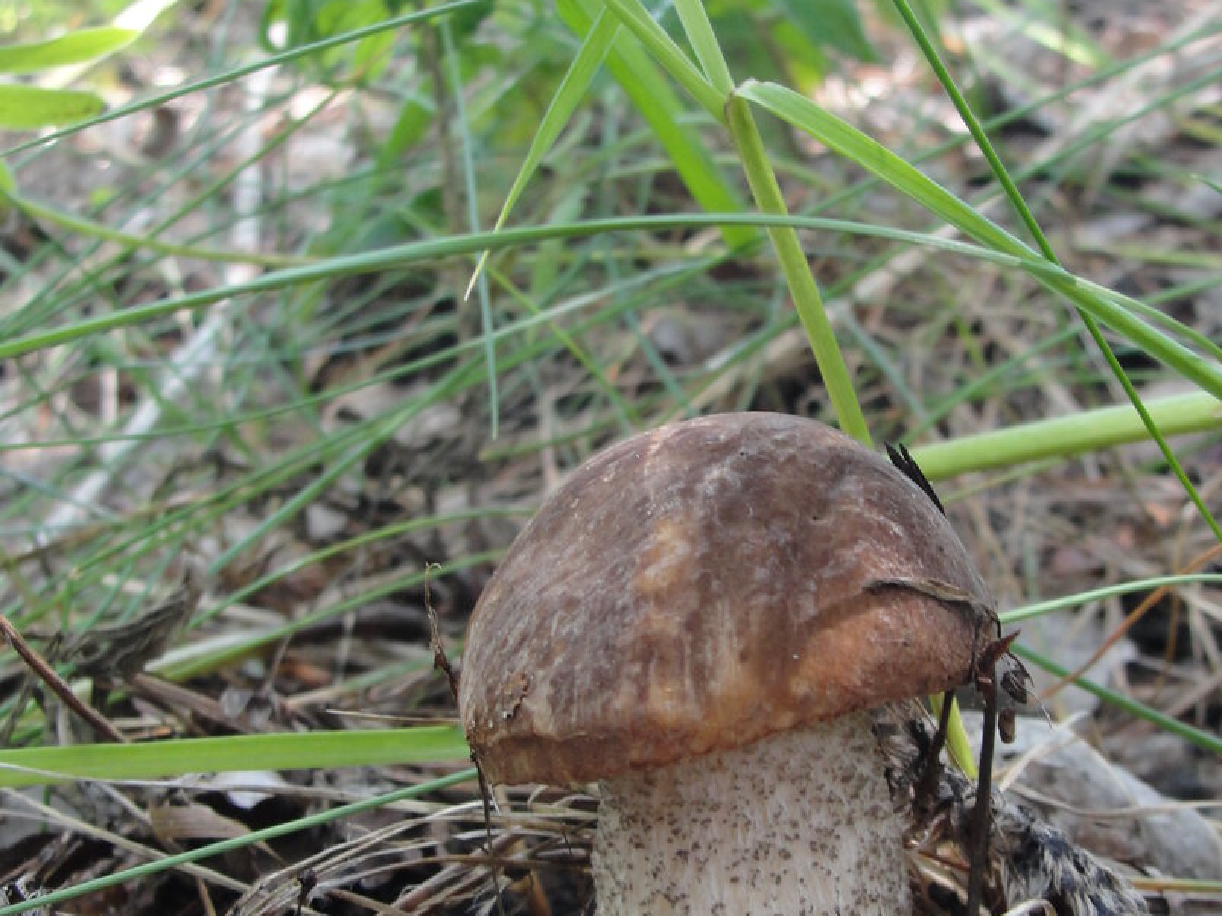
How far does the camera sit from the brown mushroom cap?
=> Approximately 0.190 m.
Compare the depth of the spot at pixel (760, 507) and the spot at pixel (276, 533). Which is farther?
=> The spot at pixel (276, 533).
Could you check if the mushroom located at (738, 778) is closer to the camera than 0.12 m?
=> No.
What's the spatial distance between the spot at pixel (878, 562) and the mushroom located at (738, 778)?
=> Approximately 0.036 m.
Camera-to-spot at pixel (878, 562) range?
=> Approximately 0.195 m.
